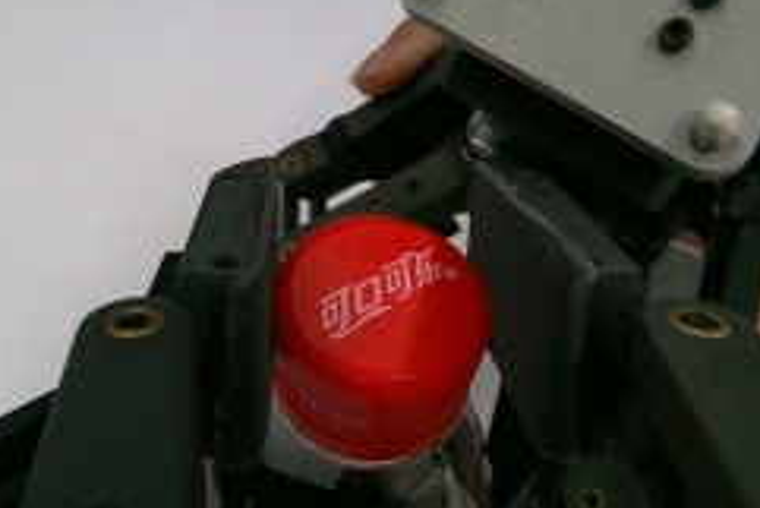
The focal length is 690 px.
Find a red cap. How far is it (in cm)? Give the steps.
Pixel: (380, 291)
Opposite edges: (383, 216), (383, 462)
Size in pixels = 462 - 216 = 246 px
True size ≈ 3.5 cm
Distance from the camera = focal length · true size / size in pixels = 690 · 3.5 / 246 = 9.8 cm
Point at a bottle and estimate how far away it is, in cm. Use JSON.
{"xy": [380, 437], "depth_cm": 9.3}
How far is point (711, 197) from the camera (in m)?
0.134
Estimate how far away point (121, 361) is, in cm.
6.5
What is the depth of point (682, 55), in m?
0.088
